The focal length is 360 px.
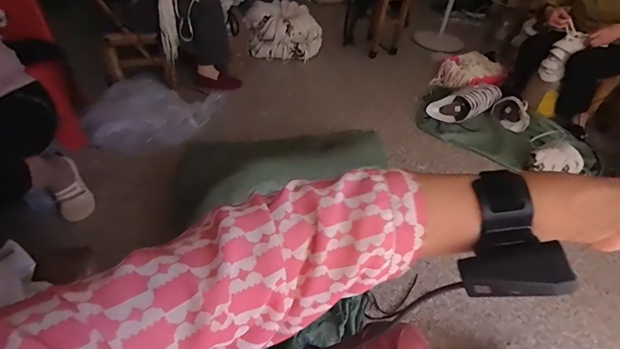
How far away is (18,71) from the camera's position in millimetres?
935

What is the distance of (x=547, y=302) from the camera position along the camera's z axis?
1074 millimetres

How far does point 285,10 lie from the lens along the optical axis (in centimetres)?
204.6

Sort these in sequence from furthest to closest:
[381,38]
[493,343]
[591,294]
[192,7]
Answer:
1. [381,38]
2. [192,7]
3. [591,294]
4. [493,343]

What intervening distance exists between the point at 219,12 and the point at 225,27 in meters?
0.077

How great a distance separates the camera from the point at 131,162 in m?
1.444

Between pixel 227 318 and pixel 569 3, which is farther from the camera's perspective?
pixel 569 3

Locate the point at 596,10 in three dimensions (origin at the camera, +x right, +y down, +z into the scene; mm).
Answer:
(1282, -734, 1595)

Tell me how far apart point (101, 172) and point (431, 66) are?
6.325ft

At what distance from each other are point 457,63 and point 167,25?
154.5 centimetres

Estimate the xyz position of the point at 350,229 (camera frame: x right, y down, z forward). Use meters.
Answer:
(0.031, 0.042, 0.269)

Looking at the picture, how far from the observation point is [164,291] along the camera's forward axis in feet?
0.658

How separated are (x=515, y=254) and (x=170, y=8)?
146.5 centimetres

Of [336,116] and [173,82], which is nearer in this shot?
[173,82]

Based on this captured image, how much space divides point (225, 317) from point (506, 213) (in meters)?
0.207

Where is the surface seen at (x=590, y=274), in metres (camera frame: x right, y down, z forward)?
(0.910, 0.323, 1.154)

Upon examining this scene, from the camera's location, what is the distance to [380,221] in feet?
0.878

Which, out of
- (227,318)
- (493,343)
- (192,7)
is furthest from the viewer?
(192,7)

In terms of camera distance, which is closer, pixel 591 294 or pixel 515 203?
pixel 515 203

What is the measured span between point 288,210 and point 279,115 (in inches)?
55.31

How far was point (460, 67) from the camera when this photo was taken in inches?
78.79

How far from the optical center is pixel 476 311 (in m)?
1.050

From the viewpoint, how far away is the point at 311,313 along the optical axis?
0.901 ft
